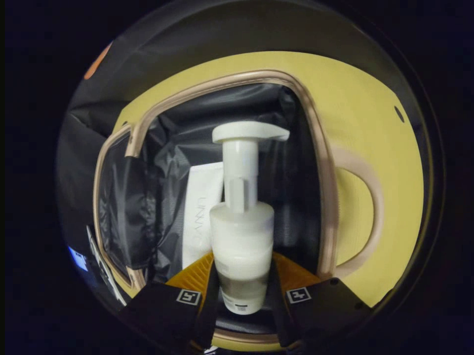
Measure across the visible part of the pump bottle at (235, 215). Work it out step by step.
True size ≈ 4.3 cm
Edges: (210, 212), (273, 221)
Size in the image = √((273 - 210)² + (221 - 212)²) = 64 px
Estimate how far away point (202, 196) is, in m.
0.215
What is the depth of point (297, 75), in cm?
21.4
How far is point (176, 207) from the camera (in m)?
0.241
